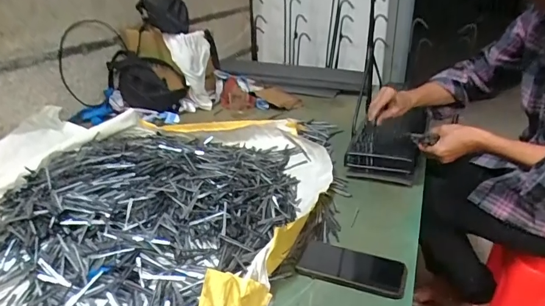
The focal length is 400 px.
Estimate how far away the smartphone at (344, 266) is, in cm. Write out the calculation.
Edge pixels: (301, 257), (405, 283)
Physical size across the line of sight ~ 17.0 cm
Apparent size = sqrt((405 - 301)**2 + (283 - 257)**2) = 107 px
Depth = focal length * physical size / apparent size = 400 * 17.0 / 107 = 63.6 cm
